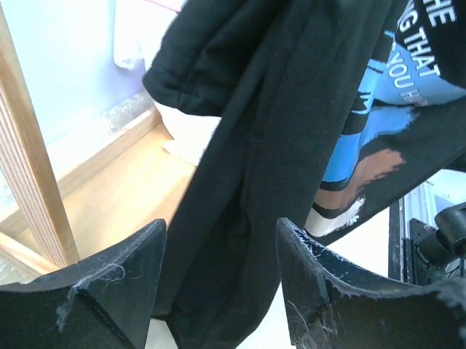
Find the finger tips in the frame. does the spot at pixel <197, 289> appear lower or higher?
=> lower
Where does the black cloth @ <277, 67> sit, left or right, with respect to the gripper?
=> right
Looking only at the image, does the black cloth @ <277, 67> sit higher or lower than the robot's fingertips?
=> higher
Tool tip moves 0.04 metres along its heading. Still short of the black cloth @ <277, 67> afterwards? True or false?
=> true
